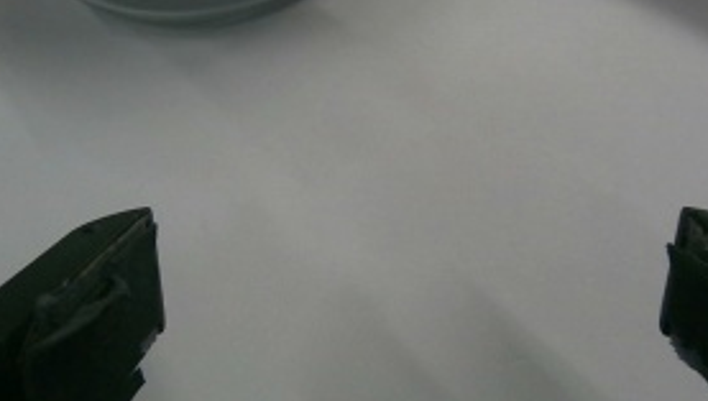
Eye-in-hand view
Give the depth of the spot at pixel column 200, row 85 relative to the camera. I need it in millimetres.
about 179mm
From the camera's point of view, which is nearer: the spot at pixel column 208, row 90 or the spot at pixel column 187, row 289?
the spot at pixel column 187, row 289
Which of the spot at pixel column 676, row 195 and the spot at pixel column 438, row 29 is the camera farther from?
the spot at pixel column 438, row 29
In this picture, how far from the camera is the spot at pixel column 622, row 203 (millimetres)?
about 151mm
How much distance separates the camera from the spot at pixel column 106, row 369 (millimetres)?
about 71mm
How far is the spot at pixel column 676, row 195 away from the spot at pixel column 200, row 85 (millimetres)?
about 145mm
